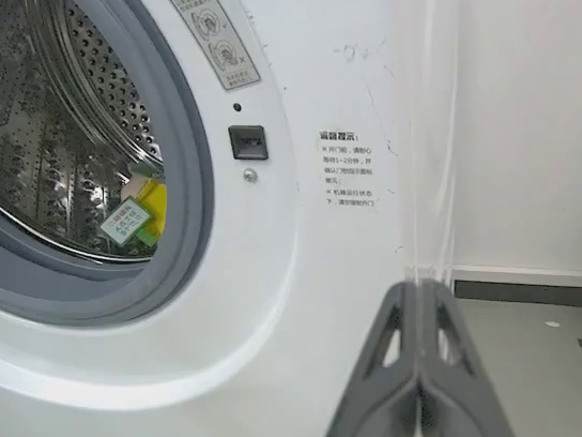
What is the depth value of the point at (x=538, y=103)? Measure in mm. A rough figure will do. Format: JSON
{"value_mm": 728}
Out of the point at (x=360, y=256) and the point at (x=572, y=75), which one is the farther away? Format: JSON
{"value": "point at (x=572, y=75)"}
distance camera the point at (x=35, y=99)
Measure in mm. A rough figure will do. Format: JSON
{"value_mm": 720}
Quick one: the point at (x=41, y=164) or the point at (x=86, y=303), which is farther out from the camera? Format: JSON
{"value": "point at (x=41, y=164)"}
